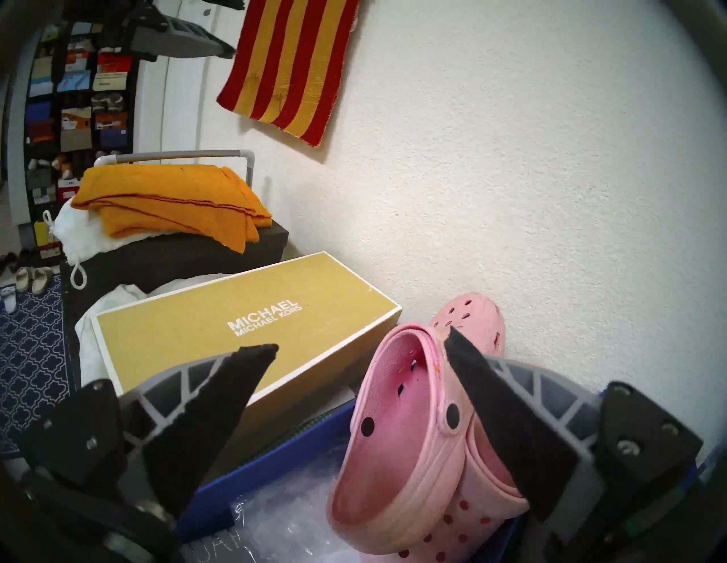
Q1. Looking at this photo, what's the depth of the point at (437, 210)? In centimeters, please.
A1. 35.1 centimeters

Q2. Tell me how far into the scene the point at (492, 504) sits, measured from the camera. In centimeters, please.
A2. 16.3 centimeters

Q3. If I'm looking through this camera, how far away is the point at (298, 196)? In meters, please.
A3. 0.527 meters

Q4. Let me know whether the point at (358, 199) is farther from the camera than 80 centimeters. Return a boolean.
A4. false

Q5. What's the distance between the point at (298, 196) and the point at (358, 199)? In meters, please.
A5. 0.154 meters

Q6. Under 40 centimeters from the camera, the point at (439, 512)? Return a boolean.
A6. true

